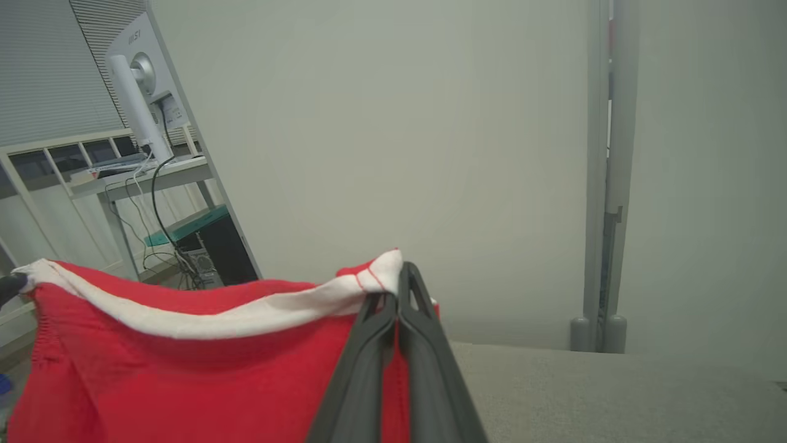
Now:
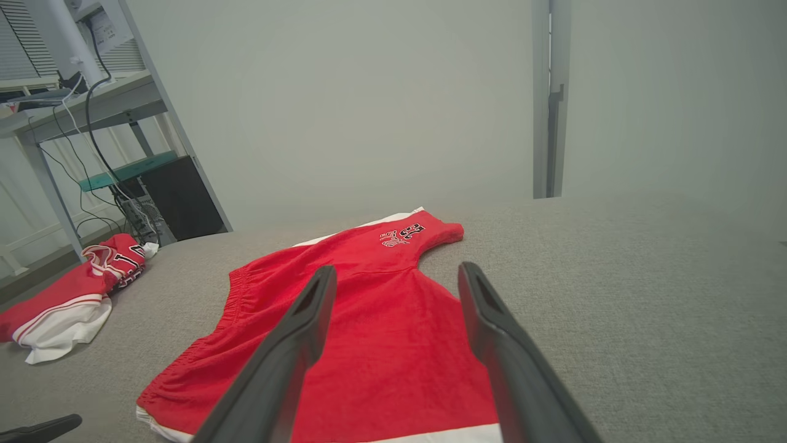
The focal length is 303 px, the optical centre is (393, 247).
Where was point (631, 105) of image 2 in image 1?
[704, 236]
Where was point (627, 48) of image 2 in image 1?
[702, 178]
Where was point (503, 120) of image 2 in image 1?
[551, 237]
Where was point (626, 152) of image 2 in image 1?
[696, 282]
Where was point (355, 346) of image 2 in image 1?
out of view
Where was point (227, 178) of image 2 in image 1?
[270, 258]
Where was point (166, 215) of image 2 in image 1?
[218, 264]
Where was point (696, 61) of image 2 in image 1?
out of view
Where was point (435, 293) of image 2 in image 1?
out of view
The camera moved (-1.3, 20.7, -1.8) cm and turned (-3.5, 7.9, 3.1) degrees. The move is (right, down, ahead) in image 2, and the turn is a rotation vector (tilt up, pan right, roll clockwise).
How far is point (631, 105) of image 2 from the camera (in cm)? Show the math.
Same point in image 1: (704, 236)
Lens distortion: too large to triangulate
Depth ≈ 60.0 cm
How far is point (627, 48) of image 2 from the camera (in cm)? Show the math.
Same point in image 1: (702, 178)
Lens distortion: too large to triangulate
Depth ≈ 55.5 cm
